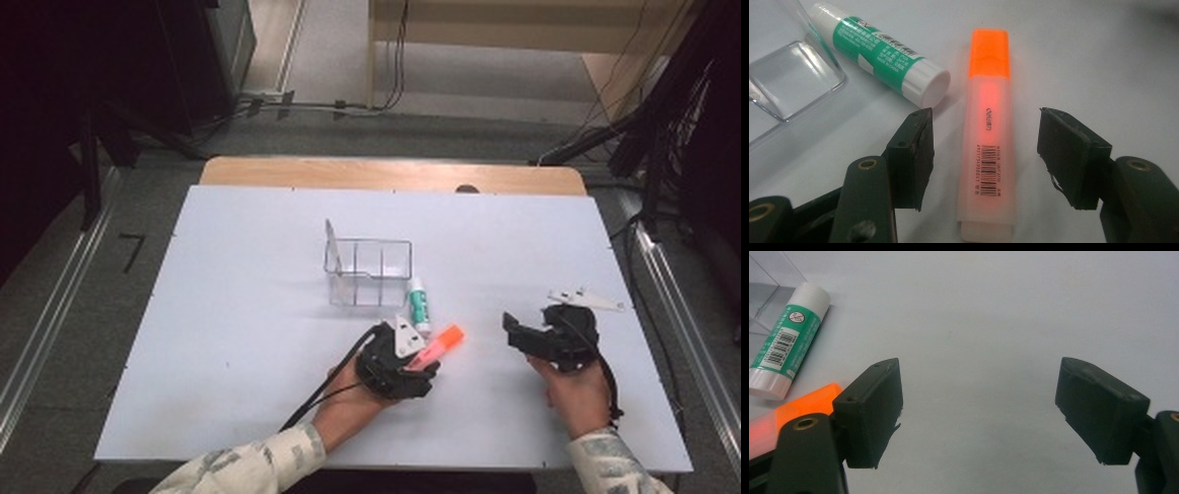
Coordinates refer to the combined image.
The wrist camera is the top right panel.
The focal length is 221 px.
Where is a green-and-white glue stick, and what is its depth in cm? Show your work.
Pixel: (881, 54)
Opposite edges: (864, 69), (887, 35)
Apparent span = sqrt((887 - 864)^2 + (69 - 35)^2) = 41 px
True span: about 2.3 cm
Distance from the camera = focal length * true span / apparent span = 221 * 2.3 / 41 = 12.4 cm
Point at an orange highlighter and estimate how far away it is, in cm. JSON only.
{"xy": [987, 141], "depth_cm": 10.5}
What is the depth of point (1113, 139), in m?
0.124
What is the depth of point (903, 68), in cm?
11.4
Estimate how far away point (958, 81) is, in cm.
14.1
